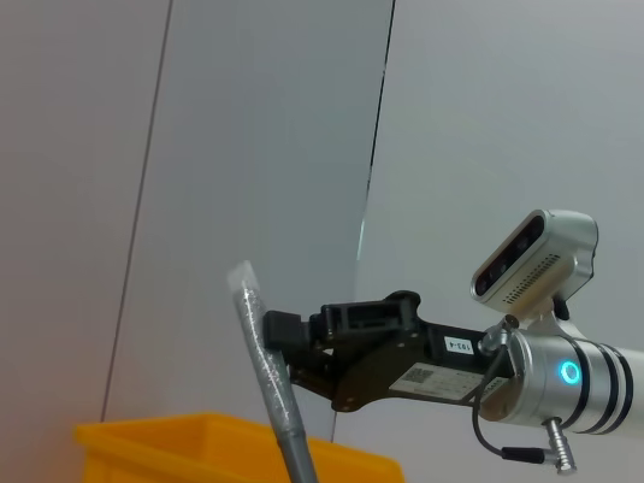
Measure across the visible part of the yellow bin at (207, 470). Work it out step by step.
Physical size: about 21.8 cm
Opposite edges: (86, 472), (401, 472)
Apparent size = 401 - 86 = 315 px
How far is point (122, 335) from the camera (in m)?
0.60
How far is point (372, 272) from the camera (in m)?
0.96
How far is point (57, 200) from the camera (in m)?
0.53
